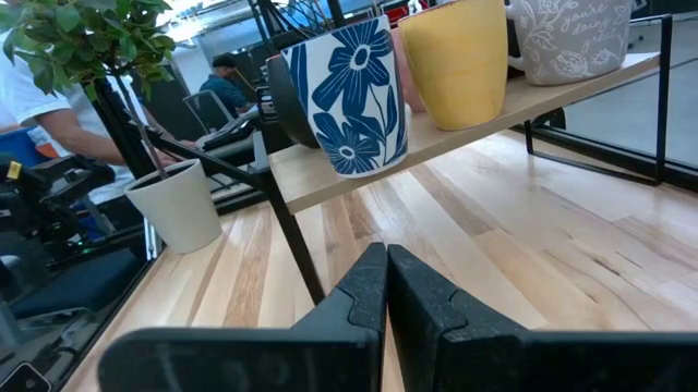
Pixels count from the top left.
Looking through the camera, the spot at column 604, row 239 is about 0.352 m away.
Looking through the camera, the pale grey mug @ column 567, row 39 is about 0.335 m away.
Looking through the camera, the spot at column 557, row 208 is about 0.422 m away.
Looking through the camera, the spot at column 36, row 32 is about 0.472 m away.
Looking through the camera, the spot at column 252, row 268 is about 0.517 m away.
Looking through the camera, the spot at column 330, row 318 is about 0.062 m away.
